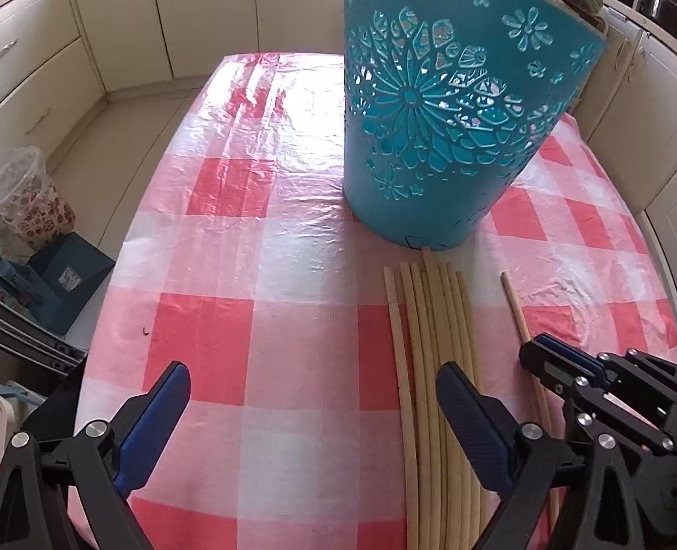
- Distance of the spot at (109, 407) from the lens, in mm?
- About 117mm
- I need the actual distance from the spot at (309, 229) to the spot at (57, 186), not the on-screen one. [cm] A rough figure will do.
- About 117cm
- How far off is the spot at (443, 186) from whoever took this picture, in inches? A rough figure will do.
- About 5in
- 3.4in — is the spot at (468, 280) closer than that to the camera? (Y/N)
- N
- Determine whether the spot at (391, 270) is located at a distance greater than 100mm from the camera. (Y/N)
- Y
